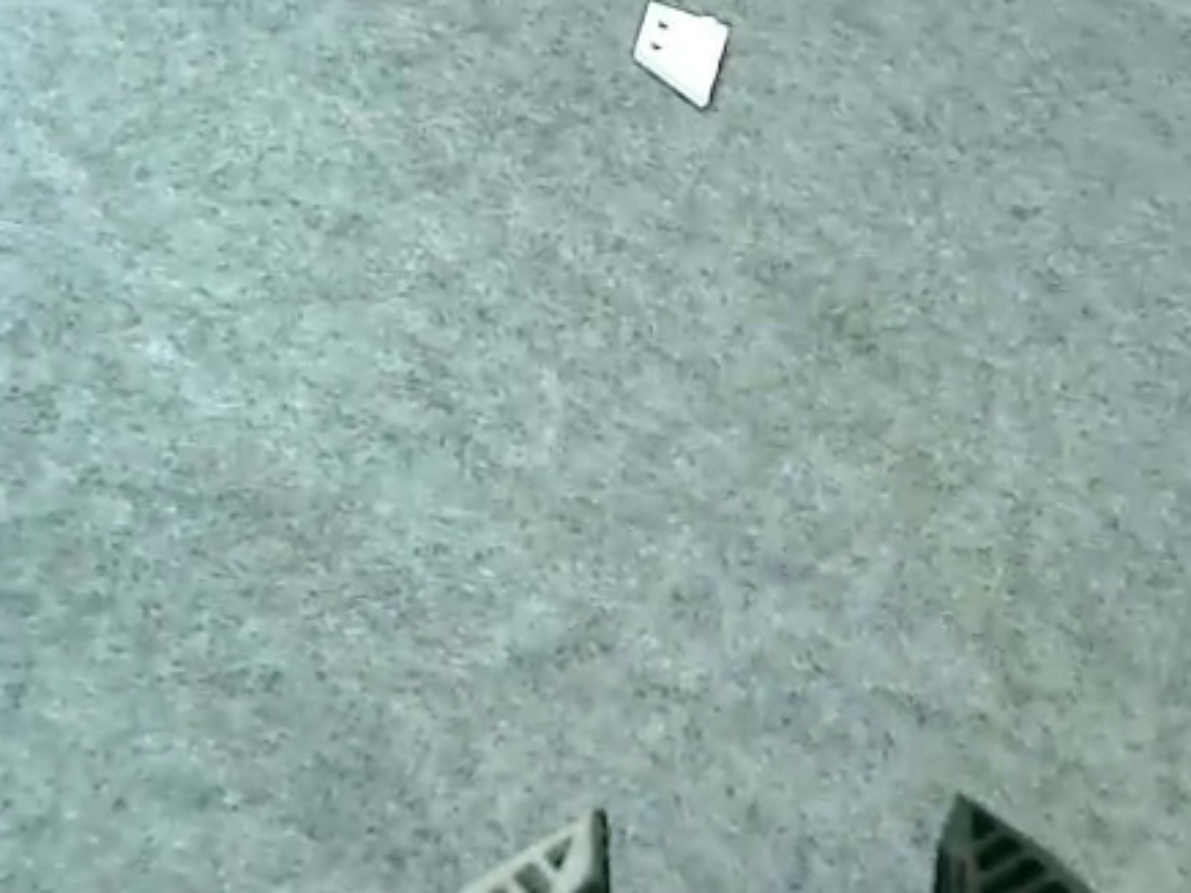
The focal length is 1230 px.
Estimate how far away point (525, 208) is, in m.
0.259
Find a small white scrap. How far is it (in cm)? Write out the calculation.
Position in the image: (681, 50)
Opposite edges: (634, 41), (720, 66)
Span in pixels = √((720 - 634)² + (66 - 41)²) = 90 px
Real span ≈ 2.1 cm
Distance from the camera = focal length × real span / span in pixels = 1230 × 2.1 / 90 = 28.7 cm
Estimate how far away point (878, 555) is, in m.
0.241
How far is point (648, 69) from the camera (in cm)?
28.7
